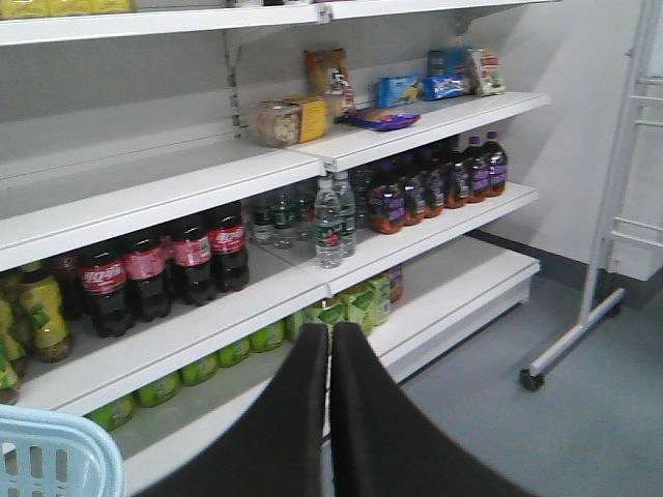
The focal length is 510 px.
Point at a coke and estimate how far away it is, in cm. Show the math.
Position in the image: (226, 233)
Endpoints: (212, 248), (244, 245)
Apparent size = sqrt((244 - 212)^2 + (248 - 245)^2) = 32 px
Real size ≈ 6.9 cm
Distance from the camera = focal length * real size / apparent size = 510 * 6.9 / 32 = 110.0 cm
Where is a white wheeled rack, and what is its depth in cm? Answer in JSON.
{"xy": [611, 225], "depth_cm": 142.1}
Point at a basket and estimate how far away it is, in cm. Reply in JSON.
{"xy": [58, 455], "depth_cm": 34.1}
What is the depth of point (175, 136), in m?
1.198
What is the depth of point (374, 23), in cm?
151.0
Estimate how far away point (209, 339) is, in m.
1.019
